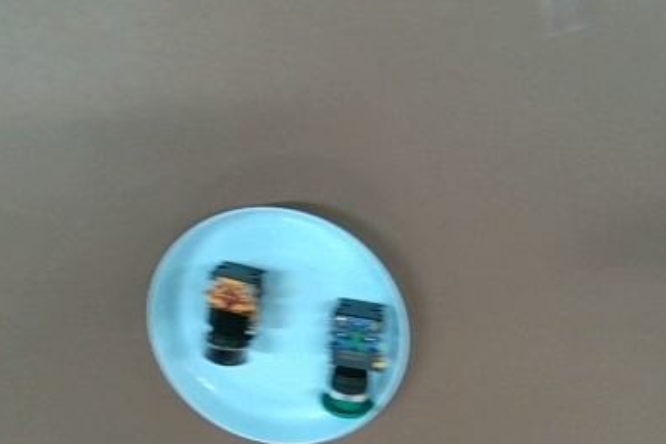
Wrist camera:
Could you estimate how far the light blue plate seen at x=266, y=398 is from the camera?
roughly 49.9 cm
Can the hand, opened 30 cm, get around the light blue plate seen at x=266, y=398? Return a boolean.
true
